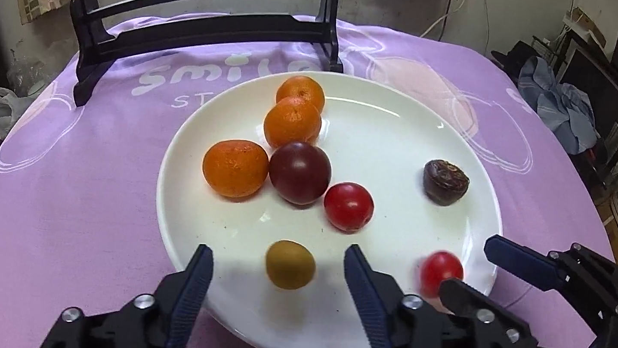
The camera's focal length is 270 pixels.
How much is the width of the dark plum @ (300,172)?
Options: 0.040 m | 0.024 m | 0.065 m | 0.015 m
0.040 m

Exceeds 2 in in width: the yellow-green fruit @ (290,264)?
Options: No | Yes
No

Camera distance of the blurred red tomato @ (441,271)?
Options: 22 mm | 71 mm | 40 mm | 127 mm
127 mm

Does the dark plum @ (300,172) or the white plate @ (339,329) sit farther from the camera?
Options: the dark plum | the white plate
the dark plum

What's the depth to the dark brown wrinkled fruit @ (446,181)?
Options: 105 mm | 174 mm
174 mm

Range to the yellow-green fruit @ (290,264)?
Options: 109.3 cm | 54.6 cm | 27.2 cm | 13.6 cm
13.6 cm

